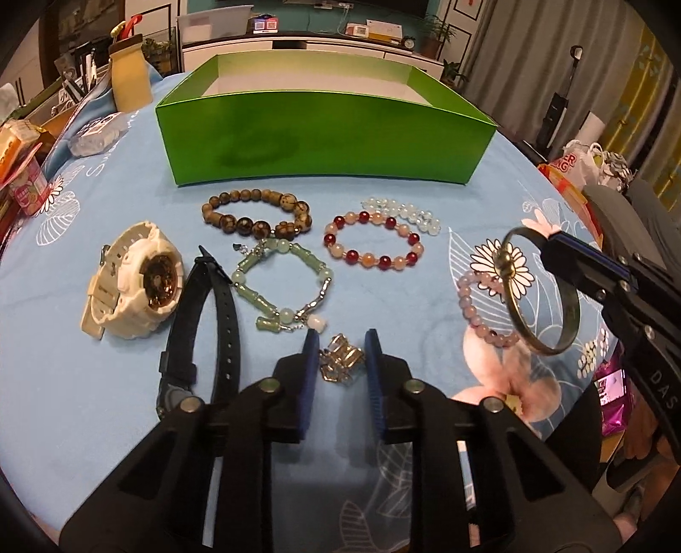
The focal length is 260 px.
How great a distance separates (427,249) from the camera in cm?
17.8

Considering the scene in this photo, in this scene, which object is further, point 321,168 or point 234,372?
point 321,168

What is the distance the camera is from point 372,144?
0.184 metres

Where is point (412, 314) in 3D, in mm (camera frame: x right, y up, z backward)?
(42, -26, -147)

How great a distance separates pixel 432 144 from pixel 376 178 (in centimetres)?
5.8

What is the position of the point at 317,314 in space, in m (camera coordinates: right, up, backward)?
(-0.012, -0.024, -0.138)

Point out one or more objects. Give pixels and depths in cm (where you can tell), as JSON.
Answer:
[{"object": "white watch", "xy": [136, 281], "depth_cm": 9.2}, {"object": "black watch", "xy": [221, 306], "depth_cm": 12.3}, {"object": "bangle", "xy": [570, 317]}, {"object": "small silver trinket", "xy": [343, 360], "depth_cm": 12.3}, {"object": "open green box", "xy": [324, 141], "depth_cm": 17.5}]

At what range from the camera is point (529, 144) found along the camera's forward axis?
1.511 m

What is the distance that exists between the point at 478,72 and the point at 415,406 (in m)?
3.012

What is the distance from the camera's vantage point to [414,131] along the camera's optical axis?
17.7 centimetres

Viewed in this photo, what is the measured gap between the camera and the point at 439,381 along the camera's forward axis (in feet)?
0.412

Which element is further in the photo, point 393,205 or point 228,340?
point 393,205

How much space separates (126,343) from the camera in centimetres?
10.6

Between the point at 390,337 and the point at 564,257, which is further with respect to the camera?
the point at 390,337

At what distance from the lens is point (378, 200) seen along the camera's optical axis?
193mm

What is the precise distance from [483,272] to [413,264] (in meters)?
0.059

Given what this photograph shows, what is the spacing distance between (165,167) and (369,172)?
0.618 ft

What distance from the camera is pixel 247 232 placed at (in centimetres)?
15.6
